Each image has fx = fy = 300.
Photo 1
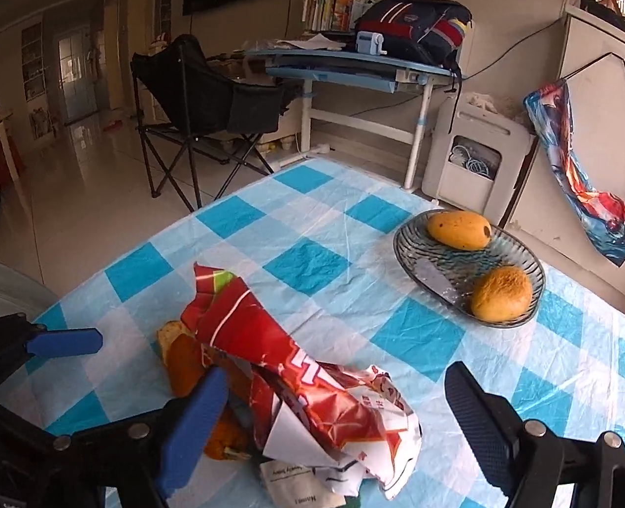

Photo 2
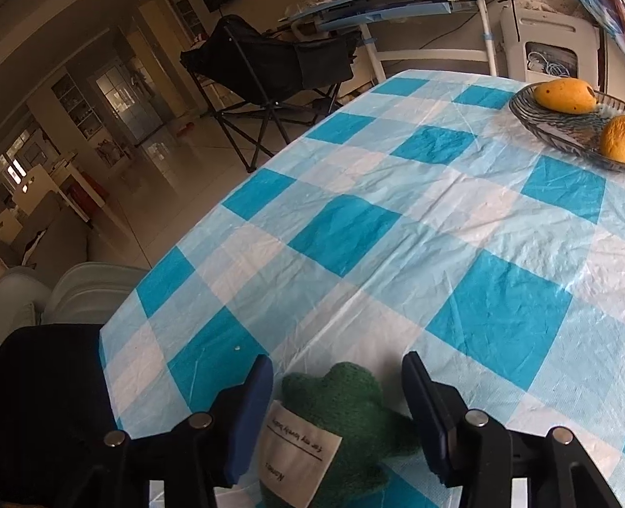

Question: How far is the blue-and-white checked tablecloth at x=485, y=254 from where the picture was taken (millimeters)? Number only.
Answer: 135

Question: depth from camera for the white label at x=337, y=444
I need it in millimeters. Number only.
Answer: 81

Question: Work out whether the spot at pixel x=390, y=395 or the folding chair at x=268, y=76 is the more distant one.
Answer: folding chair at x=268, y=76

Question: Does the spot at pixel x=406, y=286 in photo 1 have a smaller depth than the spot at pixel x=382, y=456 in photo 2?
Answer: No.

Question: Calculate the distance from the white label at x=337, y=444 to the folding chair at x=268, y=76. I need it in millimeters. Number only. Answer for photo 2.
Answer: 984

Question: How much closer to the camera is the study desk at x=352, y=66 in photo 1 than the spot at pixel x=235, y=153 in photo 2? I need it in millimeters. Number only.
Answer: 780

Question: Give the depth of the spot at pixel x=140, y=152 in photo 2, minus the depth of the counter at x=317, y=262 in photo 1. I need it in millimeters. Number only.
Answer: 3312

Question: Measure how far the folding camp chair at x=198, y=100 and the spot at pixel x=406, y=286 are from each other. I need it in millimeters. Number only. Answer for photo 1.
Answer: 860

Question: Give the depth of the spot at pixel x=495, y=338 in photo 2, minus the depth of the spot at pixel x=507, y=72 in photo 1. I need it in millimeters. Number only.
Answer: -745

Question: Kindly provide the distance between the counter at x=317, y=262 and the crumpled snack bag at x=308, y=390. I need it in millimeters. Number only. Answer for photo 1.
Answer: 159

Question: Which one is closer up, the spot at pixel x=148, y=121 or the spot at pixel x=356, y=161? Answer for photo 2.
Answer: spot at pixel x=356, y=161

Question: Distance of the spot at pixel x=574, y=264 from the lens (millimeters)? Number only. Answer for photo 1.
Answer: 846

